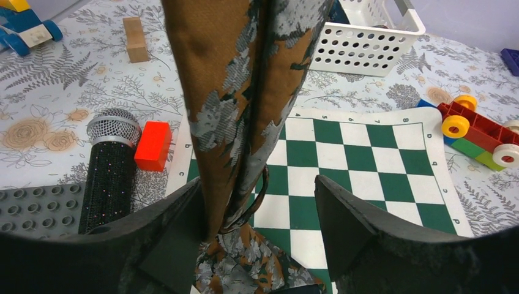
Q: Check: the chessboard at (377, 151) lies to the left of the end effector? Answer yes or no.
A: No.
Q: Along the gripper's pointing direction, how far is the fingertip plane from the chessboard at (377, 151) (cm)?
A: Around 13.2cm forward.
